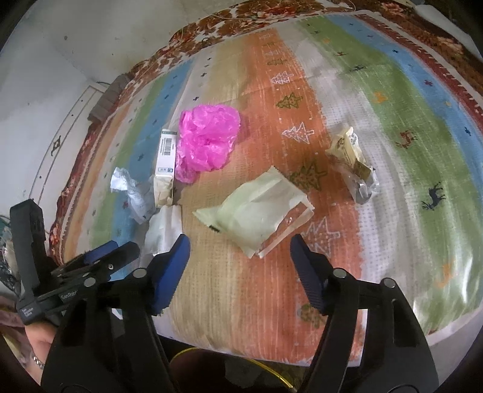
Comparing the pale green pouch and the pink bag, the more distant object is the pink bag.
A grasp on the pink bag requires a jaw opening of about 7.8 centimeters.
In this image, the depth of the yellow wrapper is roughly 14.6 centimeters.
